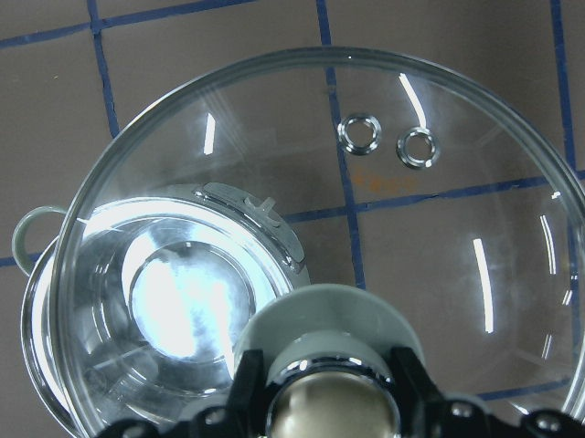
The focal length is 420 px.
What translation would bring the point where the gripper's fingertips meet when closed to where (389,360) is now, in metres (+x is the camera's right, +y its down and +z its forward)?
(0.022, -0.008, -0.008)

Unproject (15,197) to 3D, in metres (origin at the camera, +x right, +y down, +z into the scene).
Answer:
(-0.319, -0.021, 0.475)

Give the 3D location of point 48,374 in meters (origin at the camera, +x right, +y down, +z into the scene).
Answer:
(-0.216, 0.138, 0.365)

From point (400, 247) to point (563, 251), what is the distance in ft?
0.57

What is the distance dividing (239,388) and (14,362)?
0.51 m

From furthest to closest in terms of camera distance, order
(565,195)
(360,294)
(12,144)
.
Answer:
(12,144), (565,195), (360,294)

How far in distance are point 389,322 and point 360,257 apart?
0.32 metres

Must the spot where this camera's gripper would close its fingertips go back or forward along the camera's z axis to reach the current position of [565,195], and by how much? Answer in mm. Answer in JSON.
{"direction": "forward", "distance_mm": 24}

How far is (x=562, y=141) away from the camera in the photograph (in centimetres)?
44.4

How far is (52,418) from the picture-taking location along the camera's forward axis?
504 millimetres

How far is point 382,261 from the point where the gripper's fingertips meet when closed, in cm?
31.7

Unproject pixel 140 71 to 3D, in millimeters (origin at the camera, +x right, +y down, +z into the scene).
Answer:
(-169, -156, 453)

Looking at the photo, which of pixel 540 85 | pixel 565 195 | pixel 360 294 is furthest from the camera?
pixel 540 85

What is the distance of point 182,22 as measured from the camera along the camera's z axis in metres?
0.45

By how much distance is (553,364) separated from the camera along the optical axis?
1.544 feet

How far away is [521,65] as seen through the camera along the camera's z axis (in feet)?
1.43

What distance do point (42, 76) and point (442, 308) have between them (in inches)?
19.99

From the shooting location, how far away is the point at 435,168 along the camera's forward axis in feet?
1.48

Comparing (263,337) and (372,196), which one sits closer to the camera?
(263,337)

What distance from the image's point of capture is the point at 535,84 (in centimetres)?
43.8

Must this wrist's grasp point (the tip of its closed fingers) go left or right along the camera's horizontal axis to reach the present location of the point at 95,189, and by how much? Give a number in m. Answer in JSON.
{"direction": "left", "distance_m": 0.102}

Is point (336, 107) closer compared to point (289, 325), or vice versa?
point (289, 325)

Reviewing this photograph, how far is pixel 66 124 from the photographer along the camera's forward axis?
0.46m

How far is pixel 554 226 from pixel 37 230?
572 mm

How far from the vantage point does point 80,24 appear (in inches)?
17.69

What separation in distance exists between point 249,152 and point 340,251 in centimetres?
14.6

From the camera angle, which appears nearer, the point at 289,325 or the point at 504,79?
the point at 289,325
